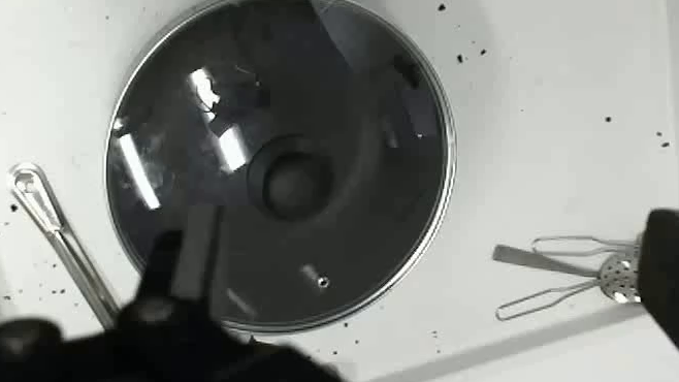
As far as I can tell, point [632, 367] is 79.1 cm from the camera.
The distance between the camera and point [331, 27] comes out to 53.2 cm.
Depth-wise, of point [98, 242] and point [123, 130], the nearer is point [123, 130].
Relative to the camera, point [197, 0] sits at a depth of 59.9 cm.
The Euclidean distance from point [526, 35] to point [331, 27] measures 20.7 cm.
Relative to the camera, point [480, 253] sits at a depth of 70.9 cm.
